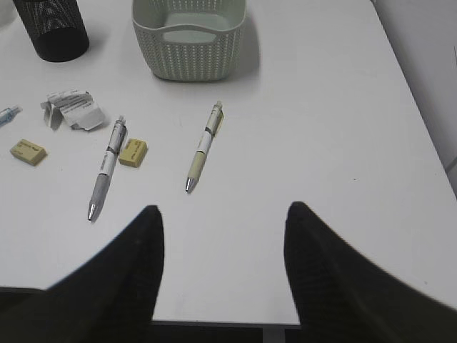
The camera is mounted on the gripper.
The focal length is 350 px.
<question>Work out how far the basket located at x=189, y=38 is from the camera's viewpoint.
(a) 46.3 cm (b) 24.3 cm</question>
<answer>a</answer>
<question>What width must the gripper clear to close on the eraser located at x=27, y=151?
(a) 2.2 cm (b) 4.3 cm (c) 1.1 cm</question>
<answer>a</answer>
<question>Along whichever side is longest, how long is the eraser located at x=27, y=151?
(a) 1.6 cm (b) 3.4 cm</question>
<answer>b</answer>
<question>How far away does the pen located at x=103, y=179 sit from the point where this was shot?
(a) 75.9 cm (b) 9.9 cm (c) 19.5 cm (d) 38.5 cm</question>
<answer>d</answer>
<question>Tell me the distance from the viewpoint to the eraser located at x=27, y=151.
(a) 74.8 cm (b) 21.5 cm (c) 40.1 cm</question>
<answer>c</answer>
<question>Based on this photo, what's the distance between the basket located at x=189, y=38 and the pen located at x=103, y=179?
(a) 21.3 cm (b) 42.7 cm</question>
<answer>a</answer>
